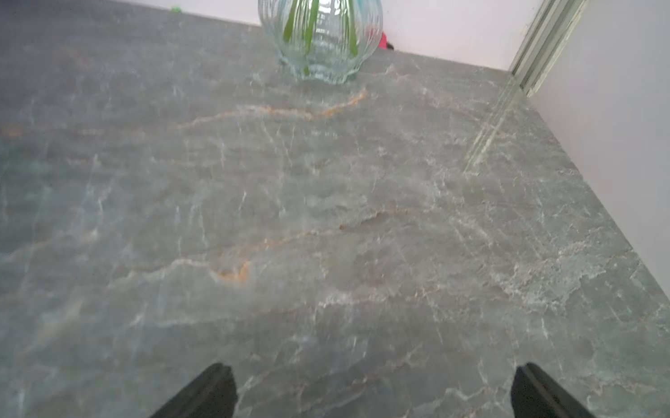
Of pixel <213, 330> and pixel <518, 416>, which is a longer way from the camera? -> Seen from the camera, of pixel <213, 330> and pixel <518, 416> the further one is pixel <213, 330>.
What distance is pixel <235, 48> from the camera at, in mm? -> Pixel <235, 48> appears at a camera distance of 338mm.
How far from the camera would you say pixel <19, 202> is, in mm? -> By my estimate, pixel <19, 202> is 189mm from the camera.
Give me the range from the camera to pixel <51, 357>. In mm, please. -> The distance between the lens and pixel <51, 357> is 146mm.
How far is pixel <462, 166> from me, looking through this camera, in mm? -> The camera's distance to pixel <462, 166> comes out to 271mm.
